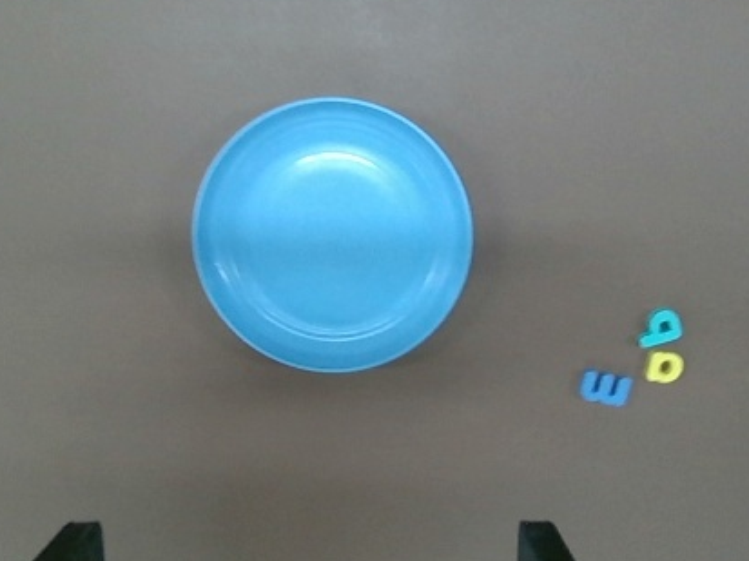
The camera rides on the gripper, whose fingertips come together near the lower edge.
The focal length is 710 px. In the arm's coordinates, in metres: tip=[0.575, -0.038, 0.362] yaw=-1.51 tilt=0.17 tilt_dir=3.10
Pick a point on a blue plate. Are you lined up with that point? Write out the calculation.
Blue plate: pixel (334, 222)
Where the gripper would land: (350, 232)
Offset right in the image ≈ -0.012 m
Offset up in the image ≈ 0.008 m
Image right, in the arm's axes = (cos(yaw), sin(yaw)) = (cos(-1.51), sin(-1.51)) = (0.061, -0.998)
Image up, in the arm's axes = (-sin(yaw), cos(yaw)) = (0.998, 0.061)
Move = offset right × image right + offset up × image up = -0.012 × (0.061, -0.998) + 0.008 × (0.998, 0.061) = (0.007, 0.012) m
Target = tip + move = (0.575, -0.038) + (0.007, 0.012) = (0.582, -0.026) m
Distance to move = √(0.007² + 0.012²) = 0.014 m
Lined up (within 0.02 m)? 0.014 < 0.02, so yes
